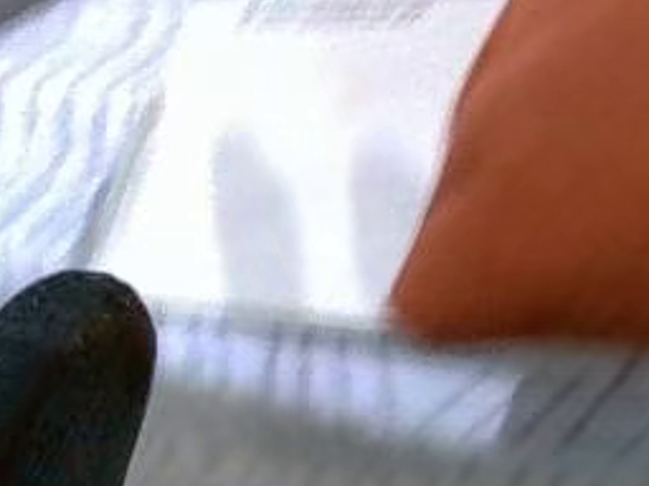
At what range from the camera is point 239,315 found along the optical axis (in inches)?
13.88

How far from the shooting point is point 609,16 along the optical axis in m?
0.225

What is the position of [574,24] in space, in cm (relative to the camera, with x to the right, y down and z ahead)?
(5.7, -5.0, 23.1)

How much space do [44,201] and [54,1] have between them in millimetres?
107

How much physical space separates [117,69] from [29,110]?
0.139 ft

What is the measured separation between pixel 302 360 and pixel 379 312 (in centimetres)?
3.2

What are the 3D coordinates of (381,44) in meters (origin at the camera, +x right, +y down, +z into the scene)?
(0.021, -0.074, 0.381)

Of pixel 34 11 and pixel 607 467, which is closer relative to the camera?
pixel 607 467

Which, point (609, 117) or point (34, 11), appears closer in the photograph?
point (609, 117)

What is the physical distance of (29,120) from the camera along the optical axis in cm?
43.3

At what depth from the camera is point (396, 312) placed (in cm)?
24.2

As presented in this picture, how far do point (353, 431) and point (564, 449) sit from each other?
0.231 ft

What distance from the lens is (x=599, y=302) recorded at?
20.7 centimetres

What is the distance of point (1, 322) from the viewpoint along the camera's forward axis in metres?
0.086

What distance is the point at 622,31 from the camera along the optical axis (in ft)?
0.725

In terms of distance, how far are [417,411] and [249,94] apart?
0.467 ft

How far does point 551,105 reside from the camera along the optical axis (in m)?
0.225

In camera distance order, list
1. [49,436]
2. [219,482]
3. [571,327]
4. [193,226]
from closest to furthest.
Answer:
[49,436] < [571,327] < [193,226] < [219,482]

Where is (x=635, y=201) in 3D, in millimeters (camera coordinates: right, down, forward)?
(63, -8, 205)

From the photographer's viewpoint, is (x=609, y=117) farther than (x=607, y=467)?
No

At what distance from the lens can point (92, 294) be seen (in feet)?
0.310

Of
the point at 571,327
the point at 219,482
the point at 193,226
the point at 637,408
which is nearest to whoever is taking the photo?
the point at 571,327

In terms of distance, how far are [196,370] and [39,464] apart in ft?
0.954
